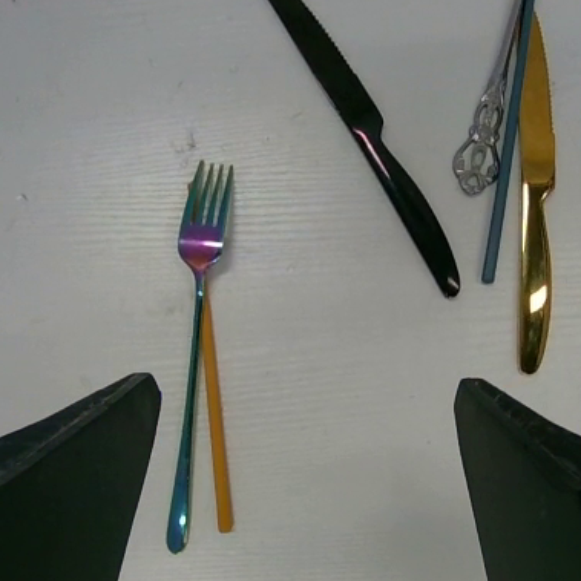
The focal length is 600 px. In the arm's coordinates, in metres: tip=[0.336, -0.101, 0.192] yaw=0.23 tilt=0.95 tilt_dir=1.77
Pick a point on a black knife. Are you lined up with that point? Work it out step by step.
Black knife: pixel (350, 97)
Going straight down, the gripper lands at: (303, 375)
Error right in the image ≈ 0.024 m
Error up in the image ≈ 0.150 m
Image right, in the arm's axes = (cos(yaw), sin(yaw)) = (cos(0.23), sin(0.23)) = (0.974, 0.228)
Image up, in the arm's axes = (-sin(yaw), cos(yaw)) = (-0.228, 0.974)
Move = error right × image right + error up × image up = 0.024 × (0.974, 0.228) + 0.150 × (-0.228, 0.974) = (-0.011, 0.152) m
Target = tip + move = (0.336, -0.101) + (-0.011, 0.152) = (0.325, 0.051) m
Length of the move = √((-0.011)² + 0.152²) = 0.152 m
Lined up (within 0.02 m)? 0.152 ≥ 0.02, so no
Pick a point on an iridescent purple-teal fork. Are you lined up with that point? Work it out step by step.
Iridescent purple-teal fork: pixel (209, 195)
Going straight down, the gripper lands at: (303, 375)
Error right in the image ≈ -0.052 m
Error up in the image ≈ 0.095 m
Image right, in the arm's axes = (cos(yaw), sin(yaw)) = (cos(0.23), sin(0.23)) = (0.974, 0.228)
Image up, in the arm's axes = (-sin(yaw), cos(yaw)) = (-0.228, 0.974)
Move = error right × image right + error up × image up = -0.052 × (0.974, 0.228) + 0.095 × (-0.228, 0.974) = (-0.072, 0.081) m
Target = tip + move = (0.336, -0.101) + (-0.072, 0.081) = (0.264, -0.020) m
Length of the move = √((-0.072)² + 0.081²) = 0.108 m
Lined up (within 0.02 m)? 0.108 ≥ 0.02, so no
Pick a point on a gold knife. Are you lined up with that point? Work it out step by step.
Gold knife: pixel (537, 135)
Going straight down, the gripper lands at: (303, 375)
Error right in the image ≈ 0.126 m
Error up in the image ≈ 0.131 m
Image right, in the arm's axes = (cos(yaw), sin(yaw)) = (cos(0.23), sin(0.23)) = (0.974, 0.228)
Image up, in the arm's axes = (-sin(yaw), cos(yaw)) = (-0.228, 0.974)
Move = error right × image right + error up × image up = 0.126 × (0.974, 0.228) + 0.131 × (-0.228, 0.974) = (0.093, 0.156) m
Target = tip + move = (0.336, -0.101) + (0.093, 0.156) = (0.429, 0.055) m
Length of the move = √(0.093² + 0.156²) = 0.182 m
Lined up (within 0.02 m)? 0.182 ≥ 0.02, so no
